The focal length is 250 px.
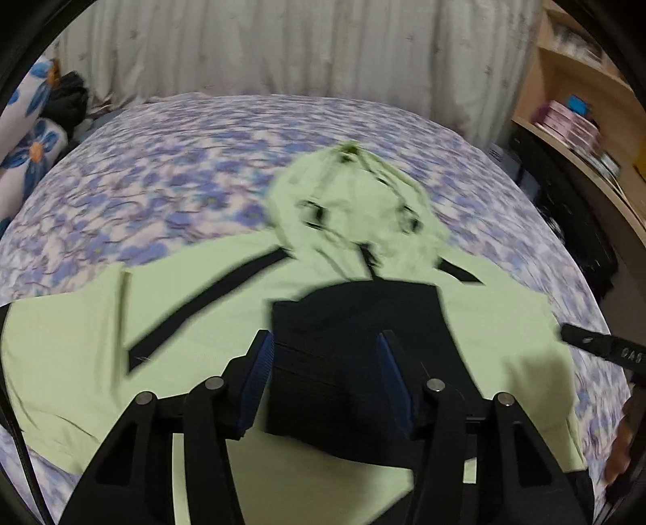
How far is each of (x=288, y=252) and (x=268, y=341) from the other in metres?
0.16

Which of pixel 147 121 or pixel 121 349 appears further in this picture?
pixel 147 121

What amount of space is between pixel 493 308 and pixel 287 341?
259 millimetres

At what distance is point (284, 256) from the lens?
25.3 centimetres

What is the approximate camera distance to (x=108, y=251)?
241 mm

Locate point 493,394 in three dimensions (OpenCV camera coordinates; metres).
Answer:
(0.178, 0.124, 0.189)

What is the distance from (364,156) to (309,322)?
346 mm

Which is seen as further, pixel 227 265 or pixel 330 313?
pixel 227 265

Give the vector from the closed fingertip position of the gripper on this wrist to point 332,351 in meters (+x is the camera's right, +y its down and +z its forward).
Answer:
(0.009, 0.029, 0.069)

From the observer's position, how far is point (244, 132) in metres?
0.46

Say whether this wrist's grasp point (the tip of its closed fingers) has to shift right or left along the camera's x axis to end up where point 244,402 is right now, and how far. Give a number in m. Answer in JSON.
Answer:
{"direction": "left", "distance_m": 0.026}

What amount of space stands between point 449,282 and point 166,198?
1.341 ft

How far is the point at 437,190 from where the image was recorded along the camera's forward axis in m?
0.44

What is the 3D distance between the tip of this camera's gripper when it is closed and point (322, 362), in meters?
0.07

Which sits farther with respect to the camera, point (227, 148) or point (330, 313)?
point (227, 148)

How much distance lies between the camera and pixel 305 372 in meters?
0.18

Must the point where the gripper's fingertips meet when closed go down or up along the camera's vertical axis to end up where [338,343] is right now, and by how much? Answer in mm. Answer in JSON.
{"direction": "down", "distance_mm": 24}

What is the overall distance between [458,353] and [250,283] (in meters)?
0.22

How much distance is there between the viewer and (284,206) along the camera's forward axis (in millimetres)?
275

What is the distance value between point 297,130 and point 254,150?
14.5 centimetres

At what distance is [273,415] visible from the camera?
0.16 metres

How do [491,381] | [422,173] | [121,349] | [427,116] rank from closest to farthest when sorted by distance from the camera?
[121,349] < [491,381] < [422,173] < [427,116]

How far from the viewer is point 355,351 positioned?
0.669 ft

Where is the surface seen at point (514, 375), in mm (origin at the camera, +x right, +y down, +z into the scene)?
(220, 116, 203)

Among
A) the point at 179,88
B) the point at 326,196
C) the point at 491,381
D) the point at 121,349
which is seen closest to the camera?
the point at 121,349

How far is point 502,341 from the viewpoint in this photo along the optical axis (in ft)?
0.77

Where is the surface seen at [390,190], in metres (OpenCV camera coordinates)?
(0.100, -0.124, 0.341)
